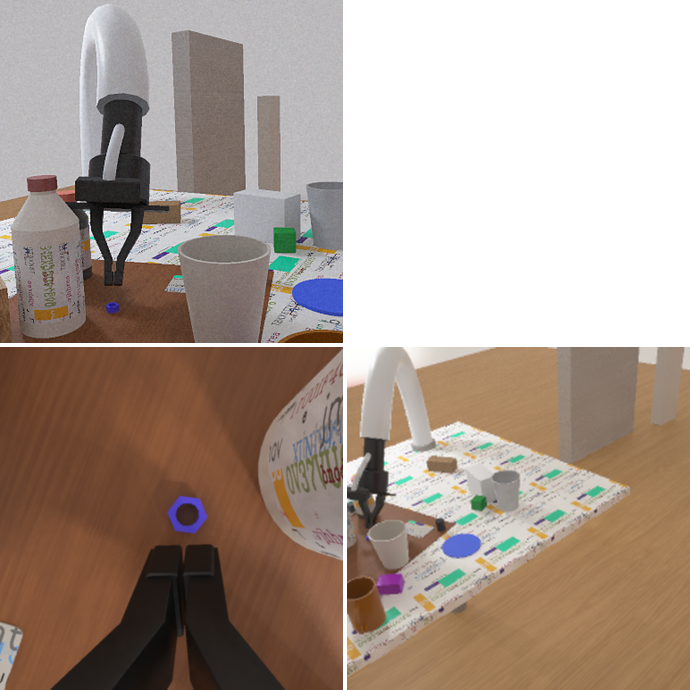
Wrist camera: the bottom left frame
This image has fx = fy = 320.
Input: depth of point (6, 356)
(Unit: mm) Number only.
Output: 126
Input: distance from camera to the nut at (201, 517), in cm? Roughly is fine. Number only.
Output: 12
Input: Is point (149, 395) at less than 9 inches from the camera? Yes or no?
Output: yes
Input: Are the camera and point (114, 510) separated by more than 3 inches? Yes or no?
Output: yes
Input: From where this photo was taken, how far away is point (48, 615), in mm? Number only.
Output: 128
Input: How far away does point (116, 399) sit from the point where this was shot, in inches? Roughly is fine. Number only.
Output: 5
